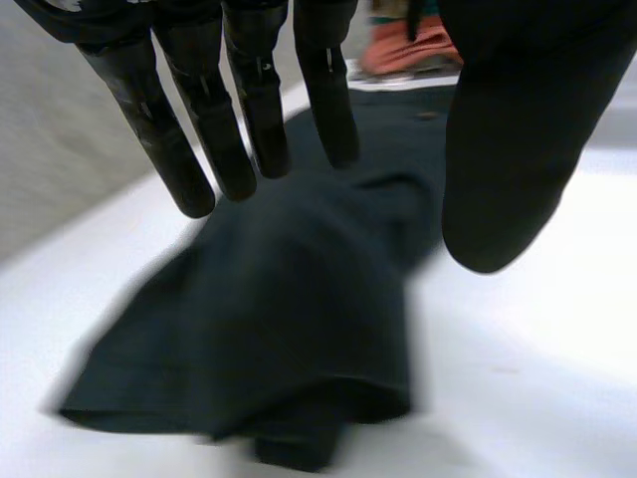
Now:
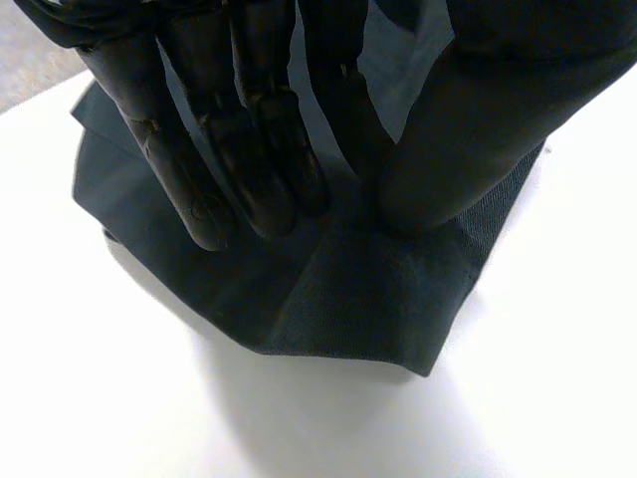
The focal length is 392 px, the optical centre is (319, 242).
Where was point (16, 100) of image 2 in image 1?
out of view
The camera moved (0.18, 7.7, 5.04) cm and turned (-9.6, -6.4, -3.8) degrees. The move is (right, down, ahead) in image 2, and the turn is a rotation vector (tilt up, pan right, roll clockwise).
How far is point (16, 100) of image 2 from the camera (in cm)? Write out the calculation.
Match in image 1: out of view, so can't triangulate
Depth by eye ≈ 56.9 cm
